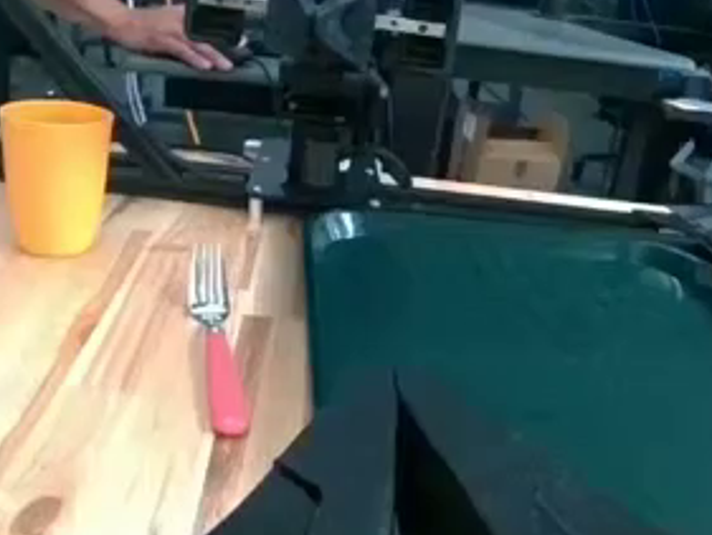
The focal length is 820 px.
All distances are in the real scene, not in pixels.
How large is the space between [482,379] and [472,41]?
2.298 feet

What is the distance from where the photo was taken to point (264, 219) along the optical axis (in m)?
0.723

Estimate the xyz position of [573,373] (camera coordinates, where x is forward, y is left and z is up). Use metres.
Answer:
(0.531, -0.138, -0.067)

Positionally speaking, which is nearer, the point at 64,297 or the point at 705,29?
the point at 64,297

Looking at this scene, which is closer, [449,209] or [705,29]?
[449,209]

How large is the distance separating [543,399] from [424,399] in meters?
0.419

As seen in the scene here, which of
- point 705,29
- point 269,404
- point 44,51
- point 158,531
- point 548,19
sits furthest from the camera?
point 705,29

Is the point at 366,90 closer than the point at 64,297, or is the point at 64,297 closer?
the point at 64,297

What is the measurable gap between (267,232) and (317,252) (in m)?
0.068

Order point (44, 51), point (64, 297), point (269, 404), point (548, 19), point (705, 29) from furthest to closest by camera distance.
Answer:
1. point (705, 29)
2. point (548, 19)
3. point (44, 51)
4. point (64, 297)
5. point (269, 404)

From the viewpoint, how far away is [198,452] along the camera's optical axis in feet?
1.312

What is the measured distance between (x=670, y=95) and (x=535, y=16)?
1.406 ft

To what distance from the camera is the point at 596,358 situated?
55.6 centimetres

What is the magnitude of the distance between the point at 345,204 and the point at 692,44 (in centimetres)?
341.3

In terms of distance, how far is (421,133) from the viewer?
45.48 inches

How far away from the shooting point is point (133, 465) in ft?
1.252

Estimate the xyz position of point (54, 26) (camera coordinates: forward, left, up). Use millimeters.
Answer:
(710, 267, 213)

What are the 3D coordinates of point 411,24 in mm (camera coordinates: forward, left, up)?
(586, -39, 174)

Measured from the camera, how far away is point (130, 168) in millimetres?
757

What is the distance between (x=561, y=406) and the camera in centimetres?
48.7

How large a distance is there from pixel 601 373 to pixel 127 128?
1.481 ft

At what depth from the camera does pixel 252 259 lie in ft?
2.091

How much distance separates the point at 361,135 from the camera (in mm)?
755
